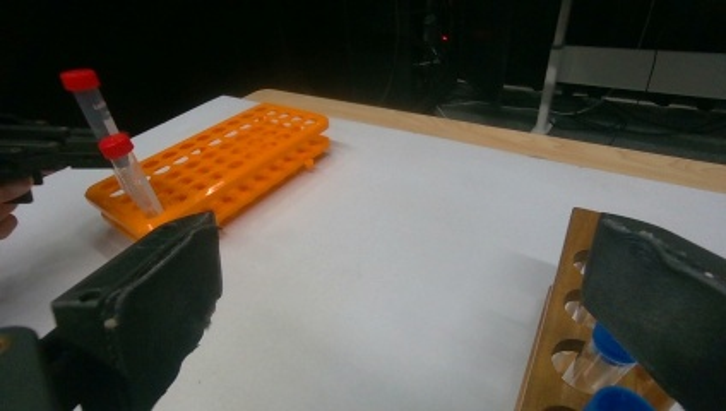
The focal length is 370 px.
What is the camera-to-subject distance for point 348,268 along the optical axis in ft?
1.027

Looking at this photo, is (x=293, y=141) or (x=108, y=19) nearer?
(x=293, y=141)

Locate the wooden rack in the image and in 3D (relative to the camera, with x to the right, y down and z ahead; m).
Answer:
(562,334), at (0.083, 0.054, 0.153)

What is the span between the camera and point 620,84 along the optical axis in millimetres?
1451

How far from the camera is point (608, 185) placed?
14.40 inches

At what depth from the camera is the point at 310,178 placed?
1.409ft

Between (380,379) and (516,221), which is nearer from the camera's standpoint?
(380,379)

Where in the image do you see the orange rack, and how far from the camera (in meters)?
(232, 161), 0.383 meters

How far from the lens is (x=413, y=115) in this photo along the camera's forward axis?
23.04 inches

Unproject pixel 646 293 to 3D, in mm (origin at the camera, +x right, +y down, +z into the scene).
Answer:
(54, 17, 70)

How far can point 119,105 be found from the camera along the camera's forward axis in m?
1.089

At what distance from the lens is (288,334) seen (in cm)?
26.7

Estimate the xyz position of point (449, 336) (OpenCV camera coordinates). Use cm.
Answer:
(5.9, 9.0, 25.3)

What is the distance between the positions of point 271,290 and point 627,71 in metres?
1.663

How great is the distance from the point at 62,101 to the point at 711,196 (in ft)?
4.252

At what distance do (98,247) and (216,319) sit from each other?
179mm

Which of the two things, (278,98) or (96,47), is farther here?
(96,47)

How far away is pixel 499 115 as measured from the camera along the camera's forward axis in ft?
6.230

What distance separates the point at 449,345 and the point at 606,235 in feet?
0.630
